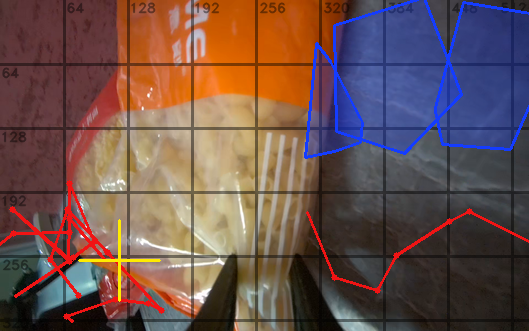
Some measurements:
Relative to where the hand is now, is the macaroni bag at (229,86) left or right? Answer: left
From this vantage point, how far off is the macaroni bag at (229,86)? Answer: 3.1 inches
